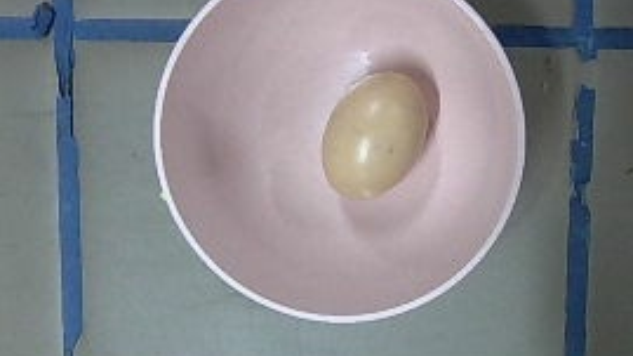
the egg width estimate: 1.8 inches.
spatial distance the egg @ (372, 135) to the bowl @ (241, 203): 2.6 inches.
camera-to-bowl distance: 18.9 inches.
